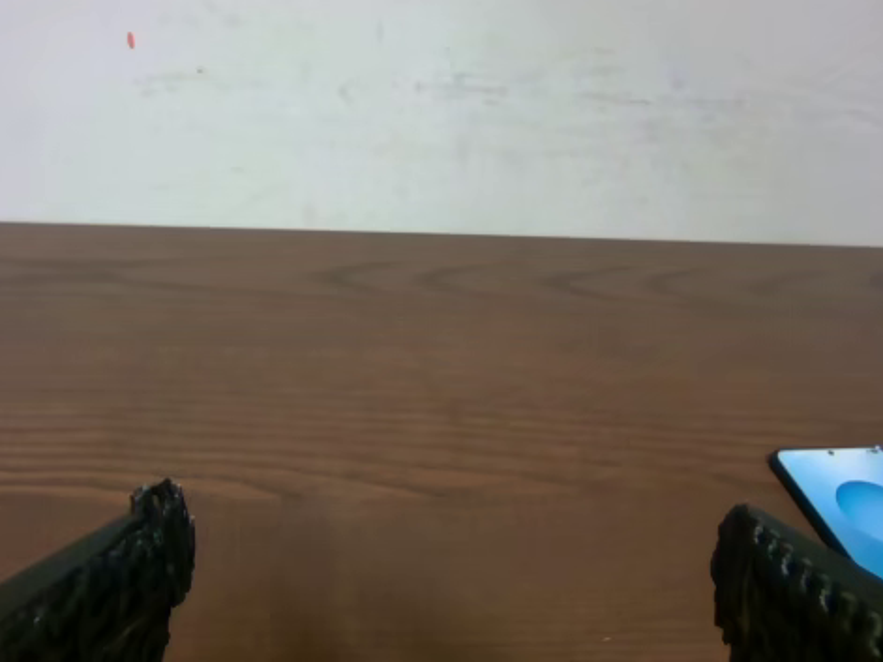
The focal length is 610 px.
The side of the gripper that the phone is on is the right.
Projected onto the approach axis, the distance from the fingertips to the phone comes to 17 cm.
